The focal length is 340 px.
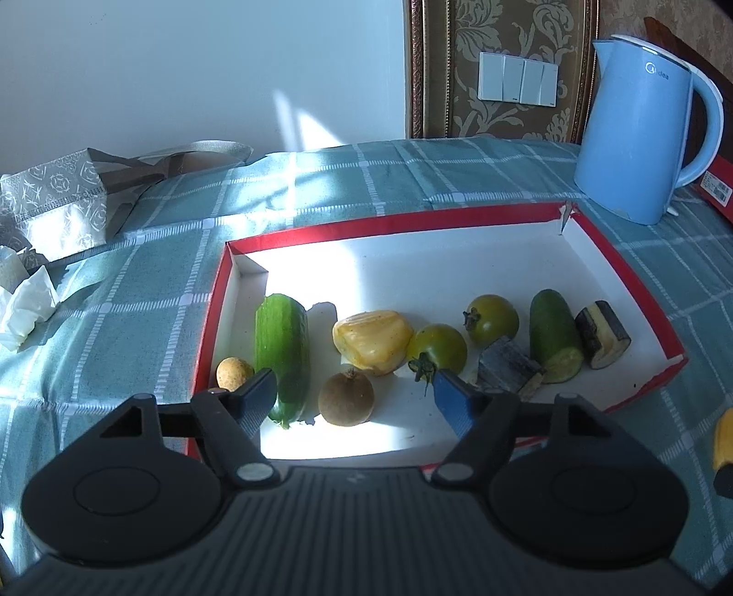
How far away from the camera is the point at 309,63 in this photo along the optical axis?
49.2 cm

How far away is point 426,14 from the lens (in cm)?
37.8

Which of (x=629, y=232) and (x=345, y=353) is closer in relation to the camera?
(x=345, y=353)

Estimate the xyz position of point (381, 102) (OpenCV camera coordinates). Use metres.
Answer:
(0.047, -0.339, 0.552)

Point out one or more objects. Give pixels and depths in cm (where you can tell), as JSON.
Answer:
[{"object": "red box", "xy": [366, 225], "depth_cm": 26.8}, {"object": "silver gift bag", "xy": [55, 206]}, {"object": "small tan fruit", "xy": [233, 374], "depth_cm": 17.7}, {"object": "brown round fruit", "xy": [346, 398], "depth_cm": 16.5}]

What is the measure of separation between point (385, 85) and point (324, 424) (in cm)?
56.3

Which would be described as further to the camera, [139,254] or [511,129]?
[511,129]

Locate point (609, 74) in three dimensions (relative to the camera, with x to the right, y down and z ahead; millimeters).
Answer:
(308, -261, 261)

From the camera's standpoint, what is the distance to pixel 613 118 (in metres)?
0.282

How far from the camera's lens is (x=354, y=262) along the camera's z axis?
10.72 inches

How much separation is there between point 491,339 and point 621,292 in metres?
0.141

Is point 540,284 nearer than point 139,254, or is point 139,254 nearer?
point 540,284

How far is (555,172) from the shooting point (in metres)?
0.399

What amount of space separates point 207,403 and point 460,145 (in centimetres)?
49.0

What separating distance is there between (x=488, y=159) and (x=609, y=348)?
0.339m

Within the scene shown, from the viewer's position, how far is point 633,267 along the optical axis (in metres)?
0.261

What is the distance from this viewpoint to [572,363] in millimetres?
169

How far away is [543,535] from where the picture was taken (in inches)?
1.52
